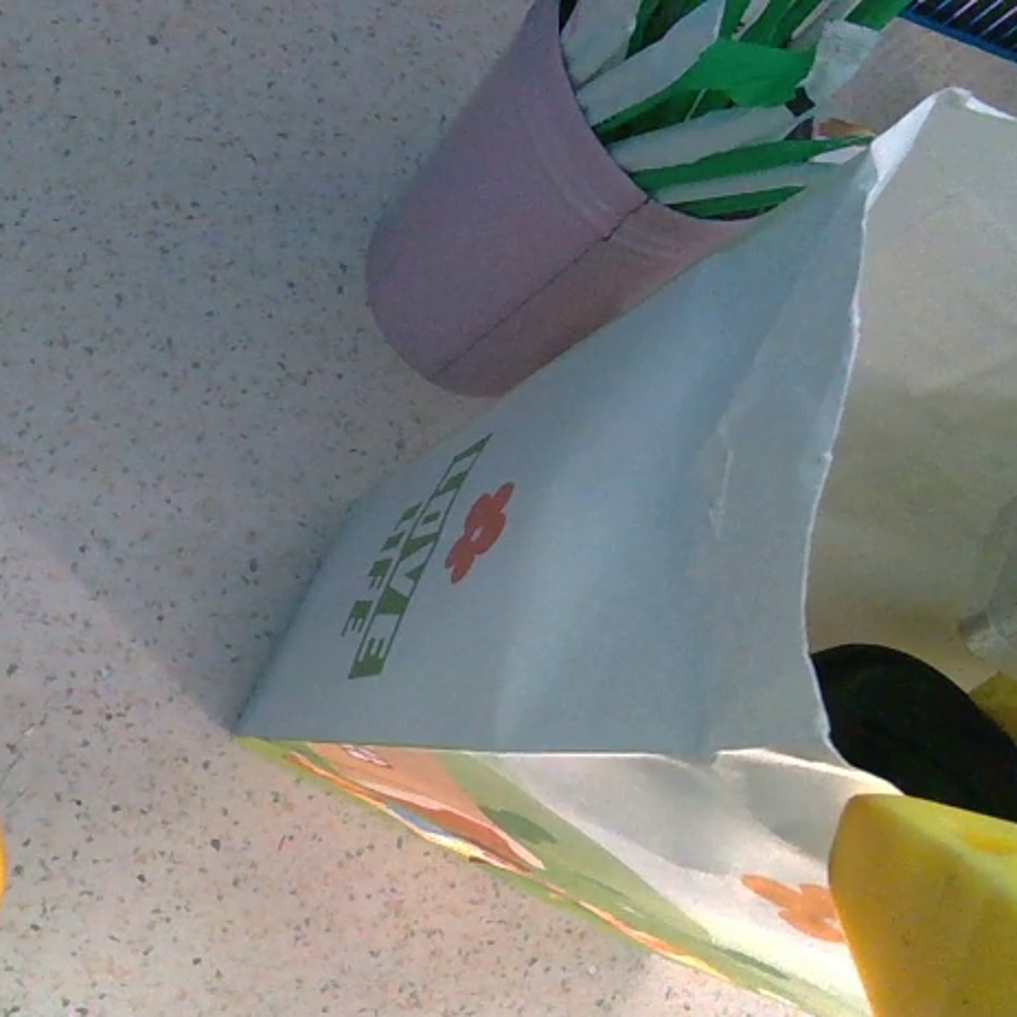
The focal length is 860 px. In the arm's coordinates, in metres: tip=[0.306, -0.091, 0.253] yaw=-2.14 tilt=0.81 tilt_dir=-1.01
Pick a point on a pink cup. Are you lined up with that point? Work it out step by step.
Pink cup: pixel (520, 240)
Going straight down, the gripper lands at: (145, 767)
Offset right in the picture ≈ 0.098 m
Offset up in the picture ≈ 0.174 m
Picture right, in the arm's axes = (cos(yaw), sin(yaw)) = (cos(-2.14), sin(-2.14)) = (-0.539, -0.842)
Picture up, in the arm's axes = (-sin(yaw), cos(yaw)) = (0.842, -0.539)
Move = offset right × picture right + offset up × picture up = 0.098 × (-0.539, -0.842) + 0.174 × (0.842, -0.539) = (0.094, -0.176) m
Goal = tip + move = (0.306, -0.091) + (0.094, -0.176) = (0.400, -0.267) m
Length of the move = √(0.094² + (-0.176)²) = 0.200 m
Lined up (within 0.02 m)? 0.200 ≥ 0.02, so no
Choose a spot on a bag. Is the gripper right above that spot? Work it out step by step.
Bag: pixel (544, 647)
Going straight down, the gripper lands at: (145, 767)
Offset right in the picture ≈ 0.032 m
Offset up in the picture ≈ 0.024 m
Picture right, in the arm's axes = (cos(yaw), sin(yaw)) = (cos(-2.14), sin(-2.14)) = (-0.539, -0.842)
Picture up, in the arm's axes = (-sin(yaw), cos(yaw)) = (0.842, -0.539)
Move = offset right × picture right + offset up × picture up = 0.032 × (-0.539, -0.842) + 0.024 × (0.842, -0.539) = (0.003, -0.040) m
Goal = tip + move = (0.306, -0.091) + (0.003, -0.040) = (0.309, -0.131) m
Length of the move = √(0.003² + (-0.040)²) = 0.040 m
Lined up (within 0.02 m)? 0.040 ≥ 0.02, so no
